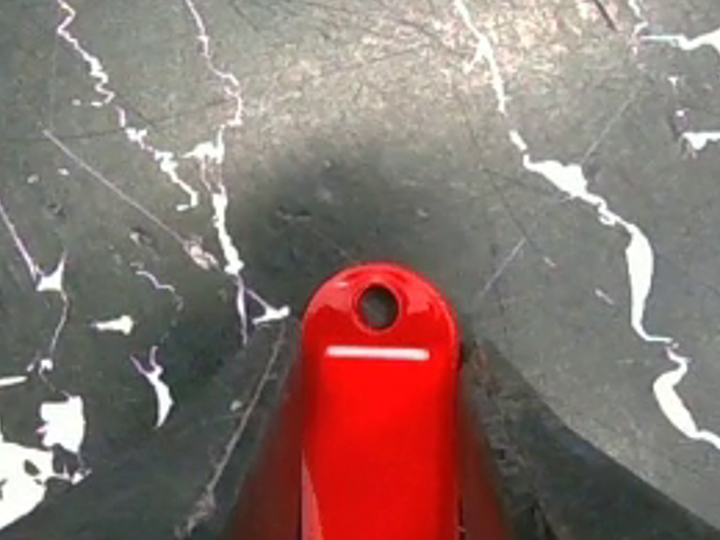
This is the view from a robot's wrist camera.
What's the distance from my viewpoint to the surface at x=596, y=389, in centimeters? Around 15.4 centimeters.
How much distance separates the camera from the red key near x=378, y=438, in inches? The camera is 5.4 inches from the red key near x=378, y=438.
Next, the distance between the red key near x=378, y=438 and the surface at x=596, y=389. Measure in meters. Close to 0.035 meters.
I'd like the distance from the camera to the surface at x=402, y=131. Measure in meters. 0.151 meters or so.
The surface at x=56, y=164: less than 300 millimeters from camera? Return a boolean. true
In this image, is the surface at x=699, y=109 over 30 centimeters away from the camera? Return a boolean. false
